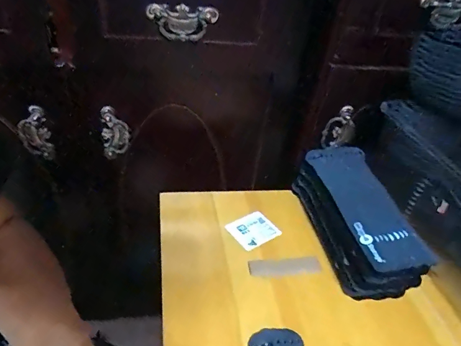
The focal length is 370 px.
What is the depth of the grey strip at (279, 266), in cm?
44.1
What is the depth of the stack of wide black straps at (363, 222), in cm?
47.4
